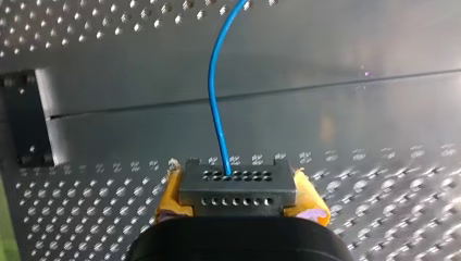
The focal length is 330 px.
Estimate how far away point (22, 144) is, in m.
0.341
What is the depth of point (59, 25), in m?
0.307
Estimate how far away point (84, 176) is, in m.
0.330
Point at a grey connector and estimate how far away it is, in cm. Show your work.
Pixel: (237, 182)
Endpoints: (179, 187), (295, 187)
Apparent size = 295 - 179 = 116 px
Physical size: about 4.0 cm
Distance = focal length * physical size / apparent size = 330 * 4.0 / 116 = 11.4 cm
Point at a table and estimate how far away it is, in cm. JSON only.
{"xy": [381, 216], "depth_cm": 25.4}
